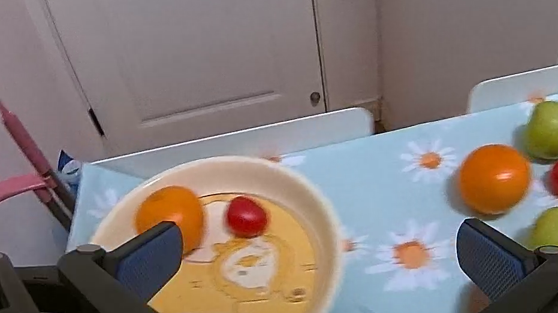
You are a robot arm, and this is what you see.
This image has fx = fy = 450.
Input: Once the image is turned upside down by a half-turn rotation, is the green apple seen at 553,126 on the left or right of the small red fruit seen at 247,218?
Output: left
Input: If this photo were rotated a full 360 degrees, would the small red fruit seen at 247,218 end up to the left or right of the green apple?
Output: left
